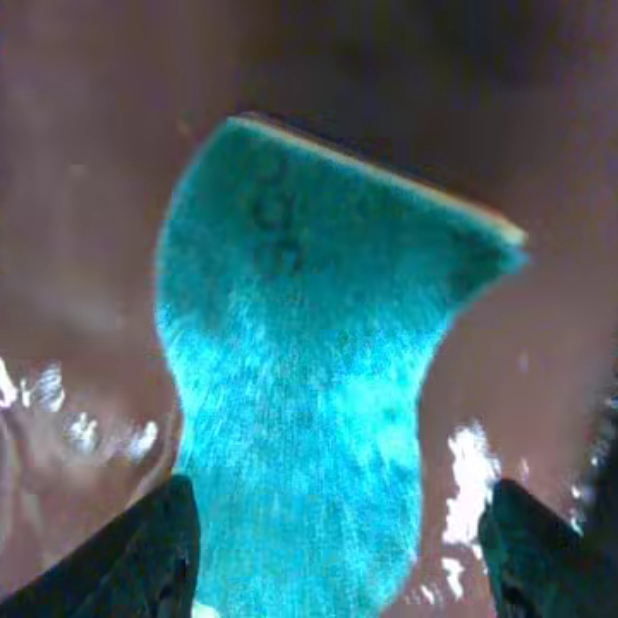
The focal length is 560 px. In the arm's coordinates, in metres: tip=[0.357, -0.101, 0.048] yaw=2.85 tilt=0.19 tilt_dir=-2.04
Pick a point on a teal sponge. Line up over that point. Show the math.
Teal sponge: pixel (302, 395)
Going straight down, the gripper lands at: (332, 415)
Offset right in the picture: about -0.007 m
Offset up in the picture: about 0.004 m
Picture right, in the arm's axes = (cos(yaw), sin(yaw)) = (cos(2.85), sin(2.85)) = (-0.958, 0.287)
Picture up, in the arm's axes = (-sin(yaw), cos(yaw)) = (-0.287, -0.958)
Move = offset right * picture right + offset up * picture up = -0.007 * (-0.958, 0.287) + 0.004 * (-0.287, -0.958) = (0.006, -0.006) m
Target = tip + move = (0.357, -0.101) + (0.006, -0.006) = (0.363, -0.107) m
Distance to move = sqrt(0.006^2 + (-0.006)^2) = 0.008 m
Already lined up (within 0.02 m)? 0.008 < 0.02, so yes
